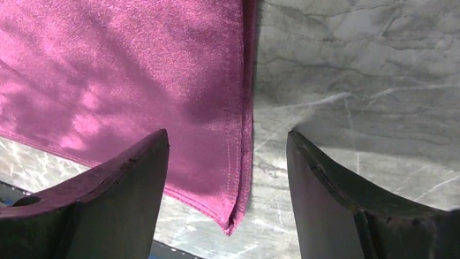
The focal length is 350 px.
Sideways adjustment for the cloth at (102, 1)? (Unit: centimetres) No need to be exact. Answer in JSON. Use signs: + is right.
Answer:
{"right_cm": -4}
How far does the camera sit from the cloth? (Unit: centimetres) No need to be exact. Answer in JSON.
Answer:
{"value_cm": 13}
